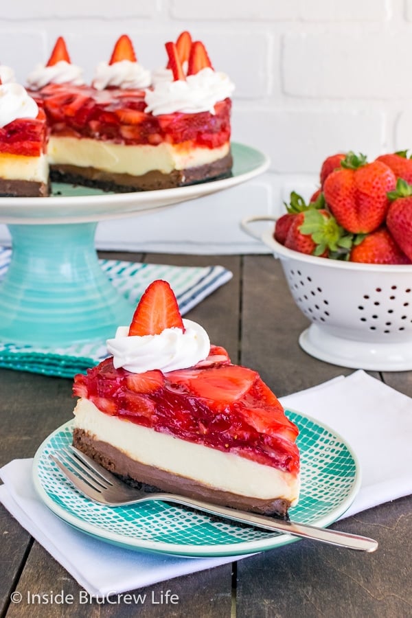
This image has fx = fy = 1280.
The image puts the whole strawberry @ (359,193) at a depth of 82.2 cm.
The length of the silver fork is about 17.3 cm.
End to end, the fork handle spans about 10.6 cm.
